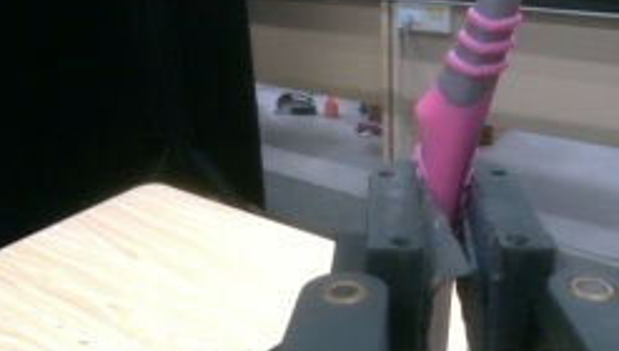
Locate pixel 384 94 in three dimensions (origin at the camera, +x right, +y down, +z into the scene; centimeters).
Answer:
(24.2, -25.8, 170.7)

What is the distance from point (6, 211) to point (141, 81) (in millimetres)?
441

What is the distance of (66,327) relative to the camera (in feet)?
1.467

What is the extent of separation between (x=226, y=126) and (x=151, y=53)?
25.7cm

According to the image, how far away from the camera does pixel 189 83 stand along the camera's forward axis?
150.3cm

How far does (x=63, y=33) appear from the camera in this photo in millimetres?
1339

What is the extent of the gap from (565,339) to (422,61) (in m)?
1.611

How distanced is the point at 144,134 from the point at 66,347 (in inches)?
46.24

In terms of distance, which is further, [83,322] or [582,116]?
[582,116]

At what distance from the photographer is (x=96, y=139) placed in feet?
4.787

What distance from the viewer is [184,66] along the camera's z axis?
1489mm

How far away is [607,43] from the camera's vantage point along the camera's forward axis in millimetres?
1246

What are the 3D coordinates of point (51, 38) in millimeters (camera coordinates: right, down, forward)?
(-577, -312, 1325)

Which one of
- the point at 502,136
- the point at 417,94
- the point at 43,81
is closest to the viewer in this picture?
the point at 43,81

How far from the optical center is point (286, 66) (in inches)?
75.59

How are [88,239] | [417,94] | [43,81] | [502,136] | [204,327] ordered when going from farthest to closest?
[502,136] → [417,94] → [43,81] → [88,239] → [204,327]

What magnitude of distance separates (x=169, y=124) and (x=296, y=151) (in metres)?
0.823

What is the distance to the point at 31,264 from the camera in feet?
1.748

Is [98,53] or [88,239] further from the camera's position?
[98,53]

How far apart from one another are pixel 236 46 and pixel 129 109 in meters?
0.348

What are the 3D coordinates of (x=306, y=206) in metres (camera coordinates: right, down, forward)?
(0.000, 0.104, 1.857)

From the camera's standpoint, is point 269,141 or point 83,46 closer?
point 83,46

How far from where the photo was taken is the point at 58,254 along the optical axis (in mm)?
543
